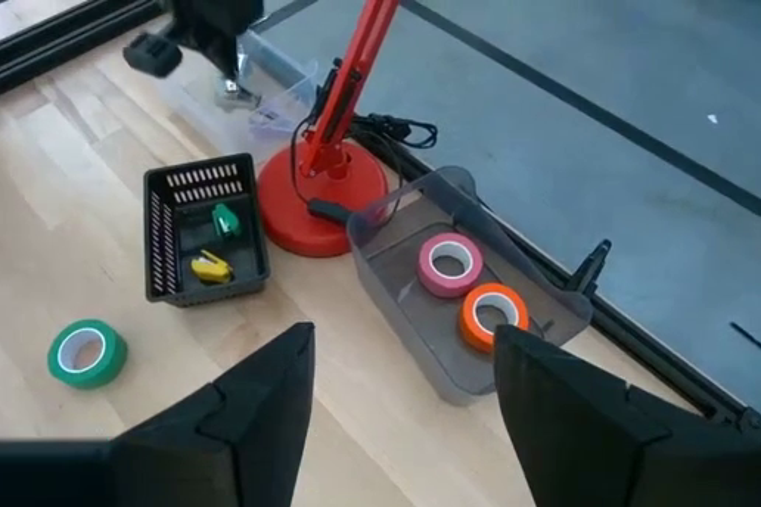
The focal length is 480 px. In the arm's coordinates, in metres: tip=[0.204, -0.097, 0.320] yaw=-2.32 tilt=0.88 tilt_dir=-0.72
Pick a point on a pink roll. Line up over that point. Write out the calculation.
Pink roll: pixel (449, 243)
Going straight down, the gripper lands at: (386, 486)
Gap right in the image ~ 0.065 m
Gap up in the image ~ 0.221 m
Image right, in the arm's axes = (cos(yaw), sin(yaw)) = (cos(-2.32), sin(-2.32)) = (-0.681, -0.732)
Image up, in the arm's axes = (-sin(yaw), cos(yaw)) = (0.732, -0.681)
Move = gap right * image right + gap up * image up = 0.065 * (-0.681, -0.732) + 0.221 * (0.732, -0.681) = (0.118, -0.198) m
Target = tip + move = (0.204, -0.097) + (0.118, -0.198) = (0.322, -0.295) m
Distance to move = sqrt(0.118**2 + (-0.198)**2) = 0.230 m
Lined up already (within 0.02 m)? 0.230 >= 0.02, so no
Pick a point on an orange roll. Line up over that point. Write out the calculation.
Orange roll: pixel (494, 295)
Going straight down, the gripper lands at: (386, 486)
Gap right in the image ~ 0.104 m
Gap up in the image ~ 0.164 m
Image right, in the arm's axes = (cos(yaw), sin(yaw)) = (cos(-2.32), sin(-2.32)) = (-0.681, -0.732)
Image up, in the arm's axes = (-sin(yaw), cos(yaw)) = (0.732, -0.681)
Move = gap right * image right + gap up * image up = 0.104 * (-0.681, -0.732) + 0.164 * (0.732, -0.681) = (0.049, -0.188) m
Target = tip + move = (0.204, -0.097) + (0.049, -0.188) = (0.253, -0.285) m
Distance to move = sqrt(0.049**2 + (-0.188)**2) = 0.194 m
Lined up already (within 0.02 m)? 0.194 >= 0.02, so no
